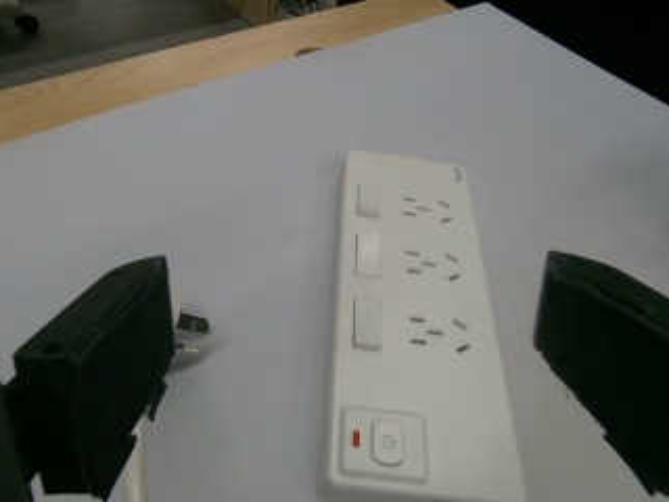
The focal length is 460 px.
> dist the plug at (193, 325) to pixel (630, 388)?
approx. 18.4 centimeters
> Which has the larger distance to the camera, pixel (193, 197) or the strip at (408, 314)?
pixel (193, 197)
> Please tell me the depth of pixel (191, 298) as seen from the camera.
approx. 25.2 centimeters
> which is nearer, the plug at (193, 325) or pixel (582, 95)
the plug at (193, 325)
